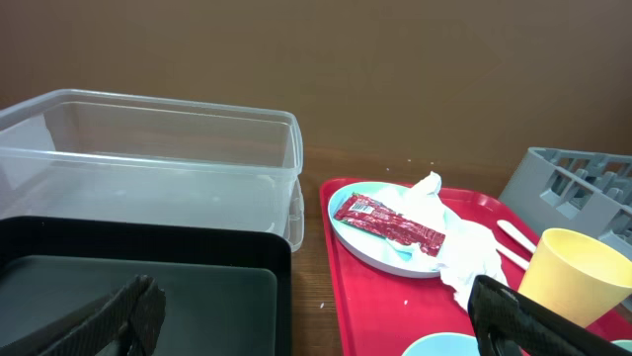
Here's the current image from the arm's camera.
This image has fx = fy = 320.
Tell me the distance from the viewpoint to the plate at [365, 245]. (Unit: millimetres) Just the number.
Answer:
383
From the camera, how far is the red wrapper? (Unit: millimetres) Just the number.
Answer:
413
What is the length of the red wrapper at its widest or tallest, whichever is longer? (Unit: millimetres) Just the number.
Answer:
133
